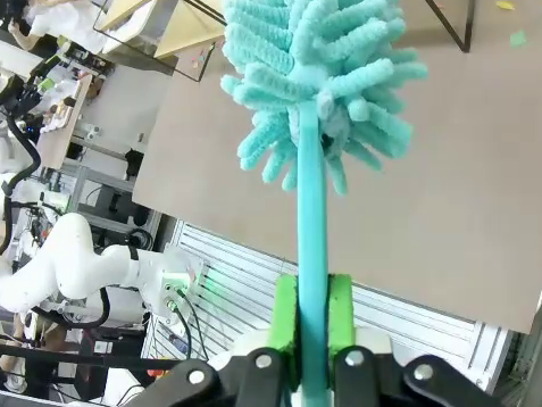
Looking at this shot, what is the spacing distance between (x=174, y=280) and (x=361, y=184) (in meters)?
0.683

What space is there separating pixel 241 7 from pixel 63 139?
7.982 feet

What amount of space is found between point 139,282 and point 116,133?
3.301m

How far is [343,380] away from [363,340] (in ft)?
0.076

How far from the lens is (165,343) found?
1194 mm

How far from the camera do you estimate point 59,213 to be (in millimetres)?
2255

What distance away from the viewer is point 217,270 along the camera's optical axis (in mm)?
1118

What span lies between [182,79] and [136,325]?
1869mm

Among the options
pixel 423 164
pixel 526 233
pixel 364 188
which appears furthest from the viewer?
pixel 364 188

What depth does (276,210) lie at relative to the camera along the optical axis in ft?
2.624

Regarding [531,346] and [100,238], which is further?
[100,238]

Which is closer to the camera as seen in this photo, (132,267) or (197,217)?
(197,217)

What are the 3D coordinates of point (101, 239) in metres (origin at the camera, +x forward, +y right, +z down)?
(2.563, -1.125, 0.235)

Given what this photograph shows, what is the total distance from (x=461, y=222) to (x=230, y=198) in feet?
1.731

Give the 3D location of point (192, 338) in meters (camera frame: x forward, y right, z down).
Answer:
(1.114, -0.227, 0.382)

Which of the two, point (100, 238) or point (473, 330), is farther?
point (100, 238)

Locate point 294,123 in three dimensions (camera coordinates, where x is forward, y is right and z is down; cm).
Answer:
(15.7, 0.9, -3.1)

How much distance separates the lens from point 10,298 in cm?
96.2

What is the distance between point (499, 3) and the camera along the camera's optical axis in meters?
0.548

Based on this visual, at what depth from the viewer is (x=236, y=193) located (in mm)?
902

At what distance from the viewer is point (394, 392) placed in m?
0.090

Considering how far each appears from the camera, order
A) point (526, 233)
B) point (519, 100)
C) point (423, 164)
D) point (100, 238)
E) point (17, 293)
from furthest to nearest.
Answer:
1. point (100, 238)
2. point (17, 293)
3. point (423, 164)
4. point (519, 100)
5. point (526, 233)

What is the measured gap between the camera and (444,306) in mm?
517
